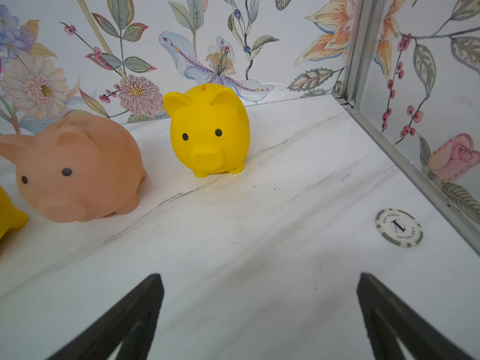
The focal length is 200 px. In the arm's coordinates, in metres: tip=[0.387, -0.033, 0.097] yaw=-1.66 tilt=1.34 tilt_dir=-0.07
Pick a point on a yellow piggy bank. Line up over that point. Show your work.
Yellow piggy bank: at (210, 121)
Going straight down, the gripper lands at: (269, 340)
Offset right in the picture ≈ -0.053 m
Offset up in the picture ≈ 0.158 m
Picture right, in the arm's axes = (cos(yaw), sin(yaw)) = (cos(-1.66), sin(-1.66)) = (-0.089, -0.996)
Picture up, in the arm's axes = (-sin(yaw), cos(yaw)) = (0.996, -0.089)
Move = offset right × picture right + offset up × picture up = -0.053 × (-0.089, -0.996) + 0.158 × (0.996, -0.089) = (0.162, 0.039) m
Target = tip + move = (0.387, -0.033) + (0.162, 0.039) = (0.549, 0.006) m
Distance to move = √(0.162² + 0.039²) = 0.167 m
Already lined up (within 0.02 m)? 0.167 ≥ 0.02, so no
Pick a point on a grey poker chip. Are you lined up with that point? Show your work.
Grey poker chip: at (400, 228)
Going straight down, the gripper lands at: (269, 340)
Offset right in the picture ≈ 0.136 m
Offset up in the picture ≈ 0.083 m
Picture right, in the arm's axes = (cos(yaw), sin(yaw)) = (cos(-1.66), sin(-1.66)) = (-0.089, -0.996)
Picture up, in the arm's axes = (-sin(yaw), cos(yaw)) = (0.996, -0.089)
Move = offset right × picture right + offset up × picture up = 0.136 × (-0.089, -0.996) + 0.083 × (0.996, -0.089) = (0.071, -0.143) m
Target = tip + move = (0.387, -0.033) + (0.071, -0.143) = (0.458, -0.176) m
Distance to move = √(0.071² + (-0.143)²) = 0.160 m
Lined up (within 0.02 m)? 0.160 ≥ 0.02, so no
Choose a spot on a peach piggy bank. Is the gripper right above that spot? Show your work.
Peach piggy bank: at (80, 171)
Going straight down, the gripper lands at: (269, 340)
Offset right in the picture ≈ -0.167 m
Offset up in the picture ≈ 0.102 m
Picture right, in the arm's axes = (cos(yaw), sin(yaw)) = (cos(-1.66), sin(-1.66)) = (-0.089, -0.996)
Picture up, in the arm's axes = (-sin(yaw), cos(yaw)) = (0.996, -0.089)
Move = offset right × picture right + offset up × picture up = -0.167 × (-0.089, -0.996) + 0.102 × (0.996, -0.089) = (0.116, 0.157) m
Target = tip + move = (0.387, -0.033) + (0.116, 0.157) = (0.503, 0.124) m
Distance to move = √(0.116² + 0.157²) = 0.195 m
Lined up (within 0.02 m)? 0.195 ≥ 0.02, so no
